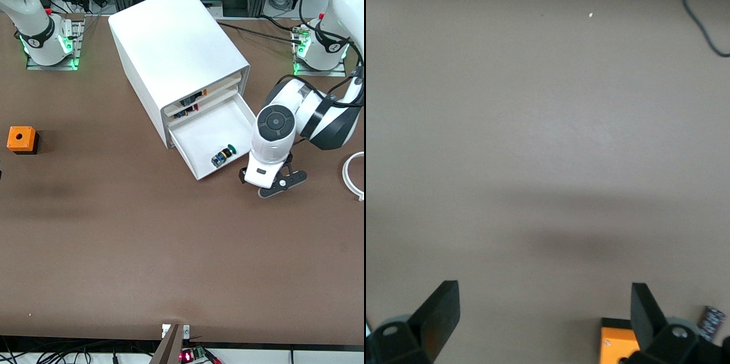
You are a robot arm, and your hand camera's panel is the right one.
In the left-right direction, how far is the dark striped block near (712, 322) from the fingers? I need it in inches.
10.1 in to the right, approximately.

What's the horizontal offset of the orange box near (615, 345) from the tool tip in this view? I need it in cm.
Just about 8.9 cm to the right.

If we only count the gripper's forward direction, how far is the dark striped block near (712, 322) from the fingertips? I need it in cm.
29.7 cm along the approach axis.

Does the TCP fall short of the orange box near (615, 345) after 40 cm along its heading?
no

